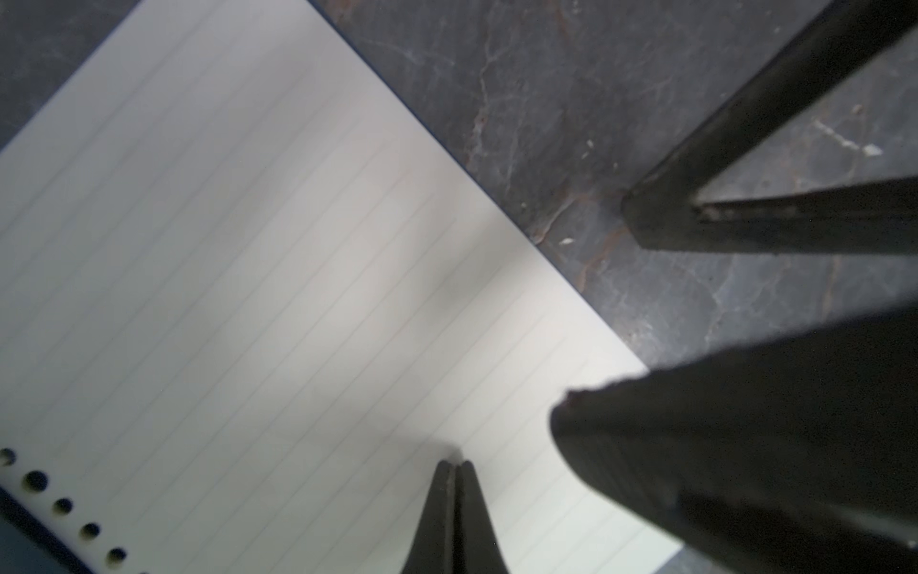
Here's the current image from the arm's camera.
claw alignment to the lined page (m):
0.049 left / 0.039 up
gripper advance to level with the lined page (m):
0.017
